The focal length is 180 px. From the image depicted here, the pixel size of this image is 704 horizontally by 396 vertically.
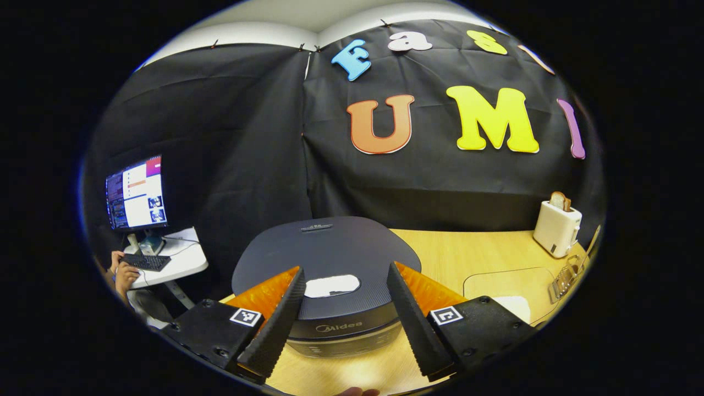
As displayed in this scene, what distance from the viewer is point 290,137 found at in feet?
2.563

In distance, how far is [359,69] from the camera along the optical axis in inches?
24.12

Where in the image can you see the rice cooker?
(330, 275)

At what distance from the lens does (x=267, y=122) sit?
28.31 inches

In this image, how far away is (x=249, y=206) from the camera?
2.474ft

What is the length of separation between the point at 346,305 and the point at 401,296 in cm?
4.5

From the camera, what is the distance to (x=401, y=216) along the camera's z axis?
666 millimetres

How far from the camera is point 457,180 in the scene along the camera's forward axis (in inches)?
20.18

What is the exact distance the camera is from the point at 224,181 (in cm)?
69.3

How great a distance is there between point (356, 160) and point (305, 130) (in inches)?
13.33

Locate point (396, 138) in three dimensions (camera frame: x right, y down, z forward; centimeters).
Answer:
(17.3, -26.3, 60.8)

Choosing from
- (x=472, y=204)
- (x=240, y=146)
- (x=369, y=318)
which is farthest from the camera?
(x=240, y=146)

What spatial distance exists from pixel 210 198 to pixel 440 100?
1.124 m

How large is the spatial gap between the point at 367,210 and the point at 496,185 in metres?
0.528

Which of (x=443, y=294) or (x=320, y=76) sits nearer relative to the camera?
(x=443, y=294)

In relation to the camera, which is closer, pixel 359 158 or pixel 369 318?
pixel 369 318

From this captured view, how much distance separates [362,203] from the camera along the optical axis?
0.737 meters

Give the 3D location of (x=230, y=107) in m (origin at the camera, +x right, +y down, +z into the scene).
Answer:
(-0.591, -0.515, 0.586)
